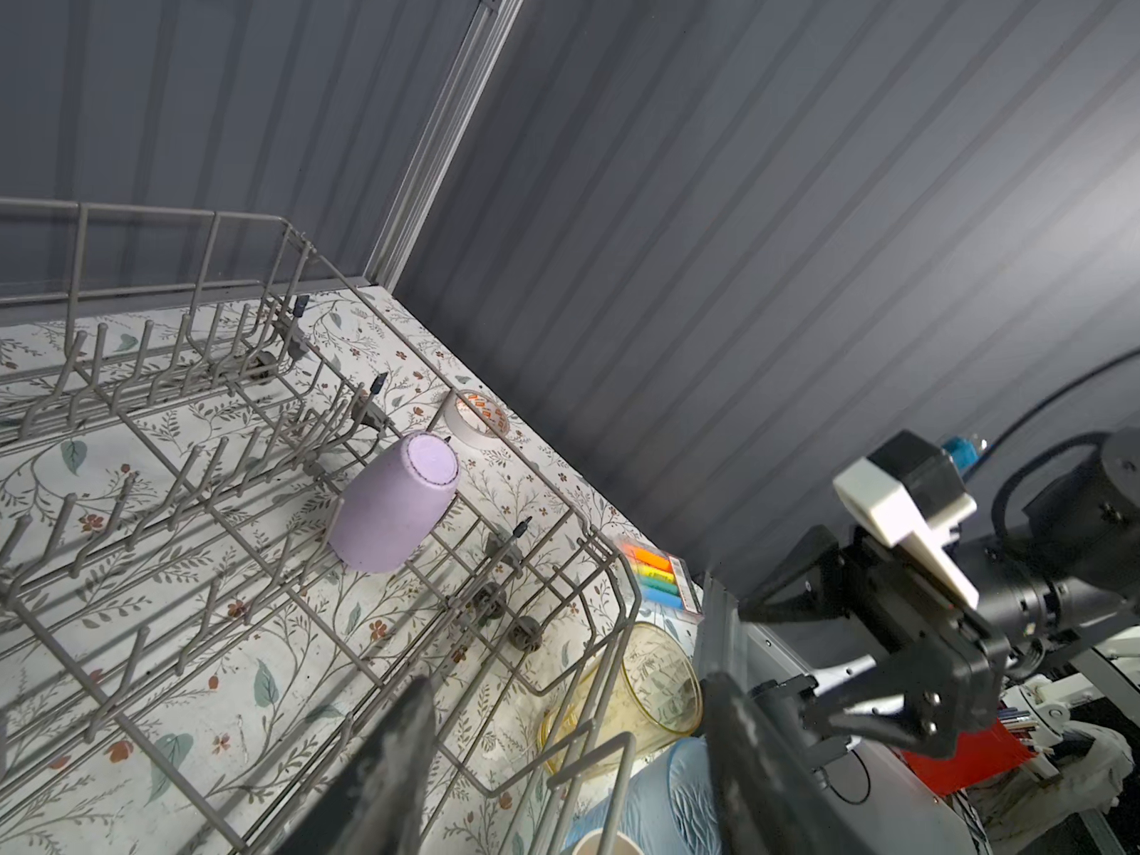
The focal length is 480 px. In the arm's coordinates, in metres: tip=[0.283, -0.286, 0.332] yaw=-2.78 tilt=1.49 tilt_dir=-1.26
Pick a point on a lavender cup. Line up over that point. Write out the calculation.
Lavender cup: pixel (397, 511)
Where the gripper would land: below the image
Gap right in the image ~ -0.027 m
Gap up in the image ~ 0.227 m
Image right, in the arm's axes = (cos(yaw), sin(yaw)) = (cos(-2.78), sin(-2.78)) = (-0.935, -0.354)
Image up, in the arm's axes = (-sin(yaw), cos(yaw)) = (0.354, -0.935)
Move = gap right * image right + gap up * image up = -0.027 * (-0.935, -0.354) + 0.227 * (0.354, -0.935) = (0.106, -0.203) m
New position = tip + move = (0.283, -0.286) + (0.106, -0.203) = (0.389, -0.489) m
Distance to move = sqrt(0.106**2 + (-0.203)**2) = 0.229 m
Lined up before the move (within 0.02 m)? 0.229 >= 0.02, so no
